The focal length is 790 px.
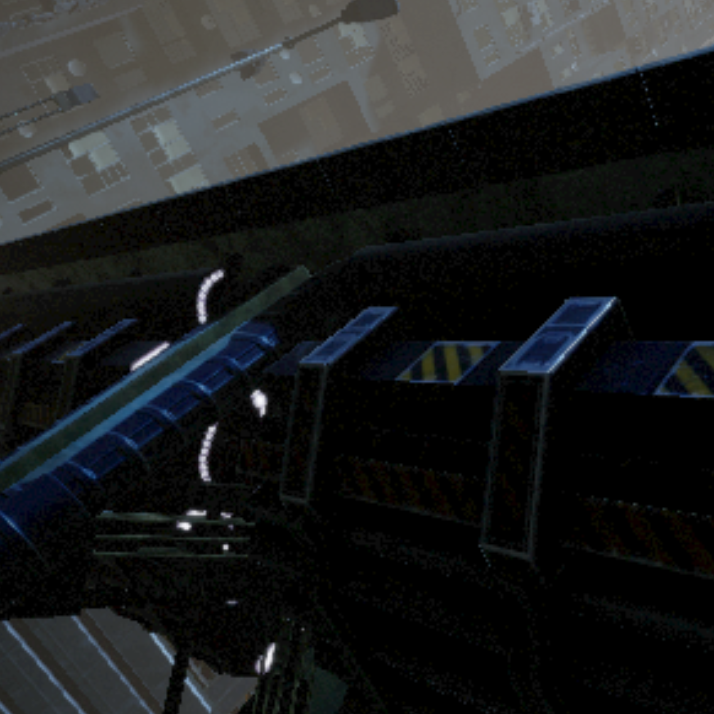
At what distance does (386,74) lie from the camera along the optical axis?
41.0 metres

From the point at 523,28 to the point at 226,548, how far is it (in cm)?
4363

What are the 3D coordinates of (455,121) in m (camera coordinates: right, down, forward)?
(0.54, -1.28, 4.14)

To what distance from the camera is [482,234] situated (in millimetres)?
4036

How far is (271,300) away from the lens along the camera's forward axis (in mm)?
5898

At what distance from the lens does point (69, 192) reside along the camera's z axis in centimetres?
3185

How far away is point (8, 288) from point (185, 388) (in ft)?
24.3

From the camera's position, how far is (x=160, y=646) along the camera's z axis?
19205mm

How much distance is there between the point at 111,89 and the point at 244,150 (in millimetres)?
6586

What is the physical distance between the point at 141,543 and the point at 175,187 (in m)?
30.2

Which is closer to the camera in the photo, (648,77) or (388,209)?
(648,77)

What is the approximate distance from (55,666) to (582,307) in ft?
58.0

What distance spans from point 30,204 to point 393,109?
749 inches

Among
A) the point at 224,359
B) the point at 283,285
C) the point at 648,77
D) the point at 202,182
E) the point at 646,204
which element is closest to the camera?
the point at 648,77

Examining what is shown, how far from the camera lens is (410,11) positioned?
137 ft

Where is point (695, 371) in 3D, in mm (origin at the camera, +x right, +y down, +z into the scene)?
(1144, 46, 2514)

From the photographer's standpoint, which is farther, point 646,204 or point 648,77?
point 646,204

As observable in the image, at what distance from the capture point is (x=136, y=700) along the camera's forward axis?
18.9 m

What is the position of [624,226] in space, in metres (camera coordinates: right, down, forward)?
(1.16, -0.57, 3.24)

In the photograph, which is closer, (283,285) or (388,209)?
(388,209)

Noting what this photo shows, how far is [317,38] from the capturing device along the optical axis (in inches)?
1511

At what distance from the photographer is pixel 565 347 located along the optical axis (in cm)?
282

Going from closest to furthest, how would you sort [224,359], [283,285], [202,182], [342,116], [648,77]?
[648,77] < [224,359] < [283,285] < [202,182] < [342,116]
